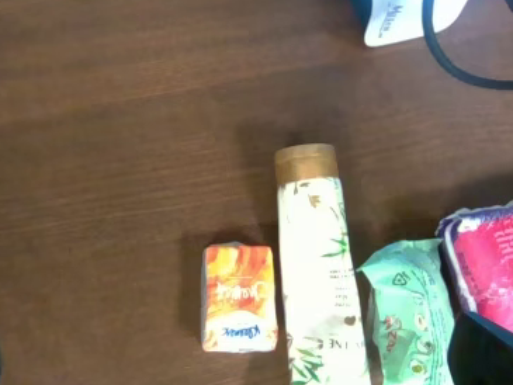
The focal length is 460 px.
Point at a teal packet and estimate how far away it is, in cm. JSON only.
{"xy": [412, 318], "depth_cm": 31.4}
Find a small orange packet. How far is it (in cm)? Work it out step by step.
Pixel: (241, 326)
Edge pixels: (240, 245), (240, 351)
Size in the image = 351 - 245 = 106 px
Actual size: about 7.8 cm
Distance from the camera = focal length * actual size / size in the image = 460 * 7.8 / 106 = 33.8 cm
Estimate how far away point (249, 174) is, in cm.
39.0
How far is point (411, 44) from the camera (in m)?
0.425
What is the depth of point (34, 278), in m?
0.365
